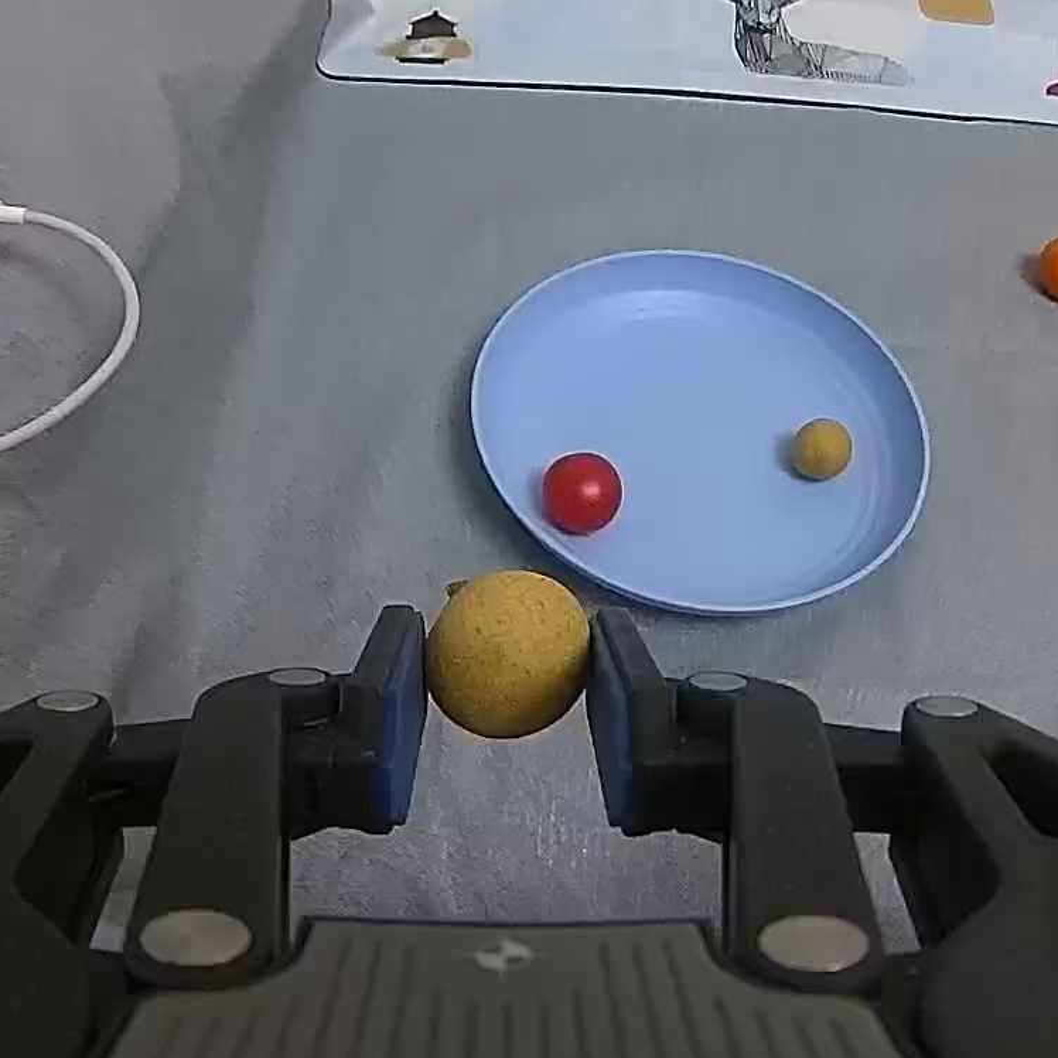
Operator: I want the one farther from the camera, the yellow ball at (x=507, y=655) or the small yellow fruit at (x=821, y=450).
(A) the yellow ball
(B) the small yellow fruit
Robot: B
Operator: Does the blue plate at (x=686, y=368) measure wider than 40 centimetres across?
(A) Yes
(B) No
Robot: B
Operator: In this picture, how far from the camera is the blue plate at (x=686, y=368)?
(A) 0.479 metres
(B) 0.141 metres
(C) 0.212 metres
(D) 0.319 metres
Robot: A
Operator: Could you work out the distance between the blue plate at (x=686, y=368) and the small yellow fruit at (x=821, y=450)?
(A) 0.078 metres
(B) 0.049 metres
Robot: A
